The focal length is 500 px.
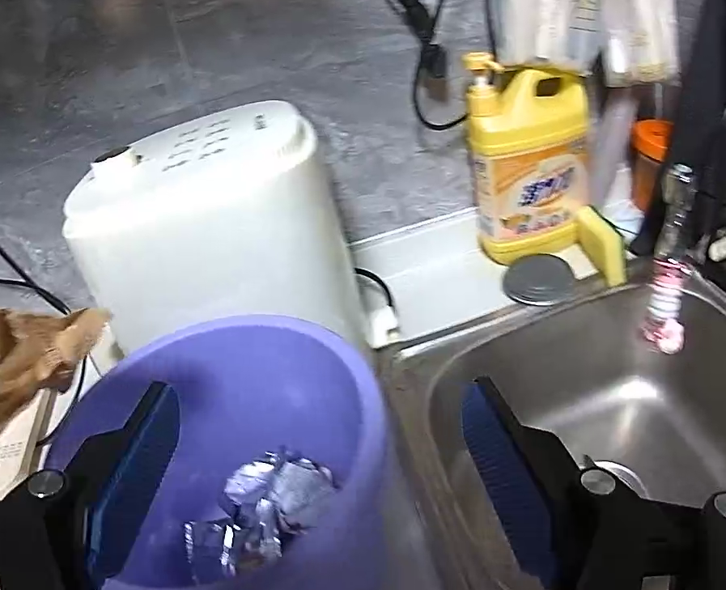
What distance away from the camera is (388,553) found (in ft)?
1.07

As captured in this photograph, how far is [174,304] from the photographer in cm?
32.1

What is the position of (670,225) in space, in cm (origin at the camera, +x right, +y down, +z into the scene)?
(29.6, -5.9, 40.7)

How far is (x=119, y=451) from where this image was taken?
0.09 m

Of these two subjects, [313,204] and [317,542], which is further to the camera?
[313,204]

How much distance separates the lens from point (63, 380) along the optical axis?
0.681 feet

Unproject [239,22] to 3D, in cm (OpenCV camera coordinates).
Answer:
(-12.0, -27.2, 43.3)

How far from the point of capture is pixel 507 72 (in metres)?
0.47

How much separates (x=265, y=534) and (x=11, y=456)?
1.118 ft

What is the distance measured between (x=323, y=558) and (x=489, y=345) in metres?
0.35

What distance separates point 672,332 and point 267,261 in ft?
1.14

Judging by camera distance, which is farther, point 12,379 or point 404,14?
point 404,14

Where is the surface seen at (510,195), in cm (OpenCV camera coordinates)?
(16.2, -10.6, 52.0)

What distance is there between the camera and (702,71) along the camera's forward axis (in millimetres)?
434

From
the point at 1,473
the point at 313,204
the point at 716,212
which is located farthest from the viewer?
the point at 716,212

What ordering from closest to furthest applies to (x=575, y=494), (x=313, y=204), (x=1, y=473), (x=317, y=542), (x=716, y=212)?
(x=575, y=494)
(x=317, y=542)
(x=313, y=204)
(x=1, y=473)
(x=716, y=212)

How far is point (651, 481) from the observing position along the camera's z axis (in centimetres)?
47.1

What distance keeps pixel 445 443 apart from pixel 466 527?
97 mm

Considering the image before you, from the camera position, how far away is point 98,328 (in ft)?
0.69

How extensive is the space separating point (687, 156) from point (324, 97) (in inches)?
16.85

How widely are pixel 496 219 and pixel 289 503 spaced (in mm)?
375

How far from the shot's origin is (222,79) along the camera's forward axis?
46.1 cm
